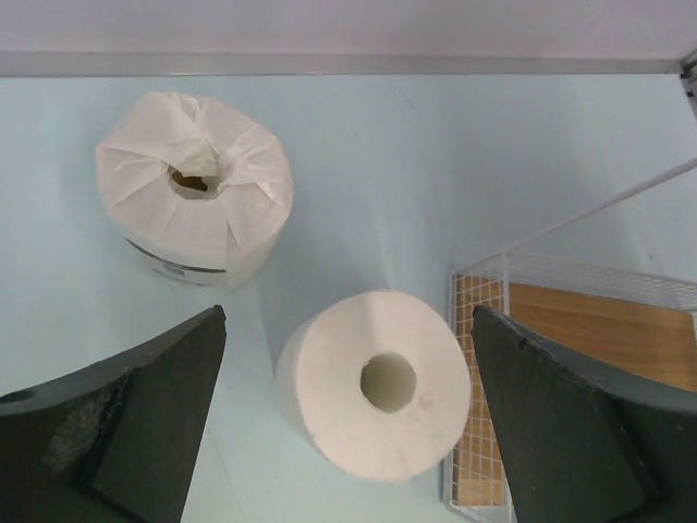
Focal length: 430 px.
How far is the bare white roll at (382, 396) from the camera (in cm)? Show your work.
True size ≈ 10.9 cm
Opposite edges: (329, 307), (426, 469)
Apparent size = sqrt((426 - 329)^2 + (469 - 307)^2) = 189 px
Depth = focal length * true size / apparent size = 430 * 10.9 / 189 = 24.8 cm
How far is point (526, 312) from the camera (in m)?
0.397
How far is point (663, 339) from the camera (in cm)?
43.9
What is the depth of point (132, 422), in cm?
8.7
